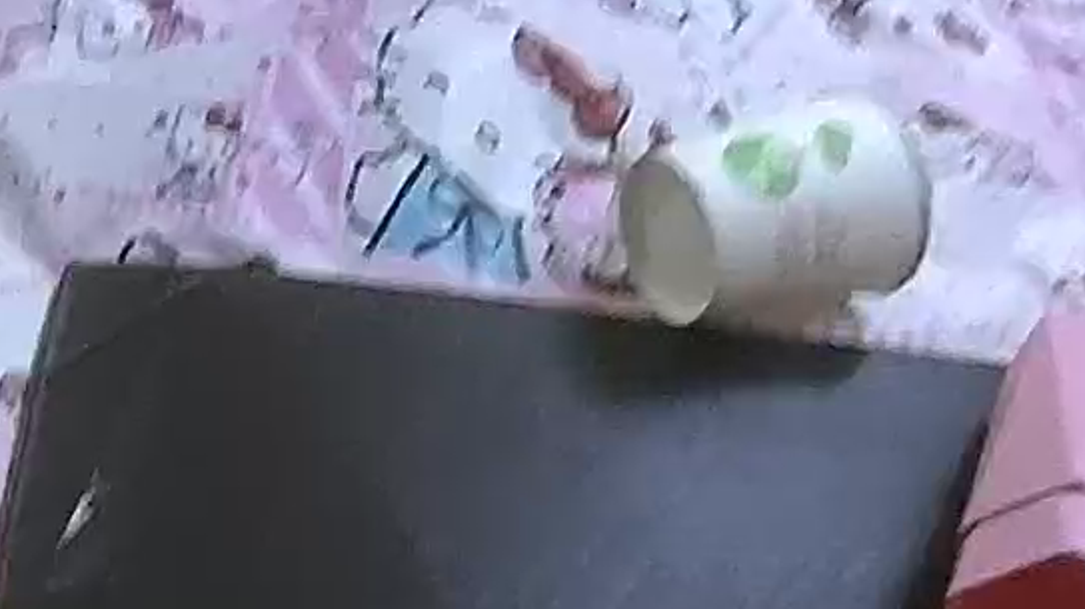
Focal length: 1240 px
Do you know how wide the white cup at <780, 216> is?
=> 0.060m
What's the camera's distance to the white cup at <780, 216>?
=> 0.347m
